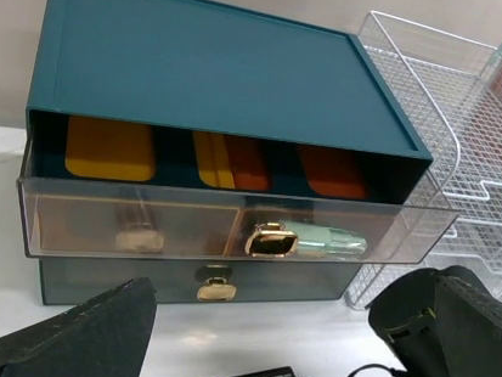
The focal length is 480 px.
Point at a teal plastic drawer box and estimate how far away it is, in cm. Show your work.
Location: (156, 76)
Edges: (27, 112), (414, 189)
Span in pixels = sqrt((414 - 27)^2 + (189 - 112)^2) = 395 px
Actual span ≈ 32.5 cm
Distance from the camera = focal length * actual span / span in pixels = 480 * 32.5 / 395 = 39.5 cm
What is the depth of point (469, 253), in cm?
74.8
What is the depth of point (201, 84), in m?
0.388
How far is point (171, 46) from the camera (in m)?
0.412
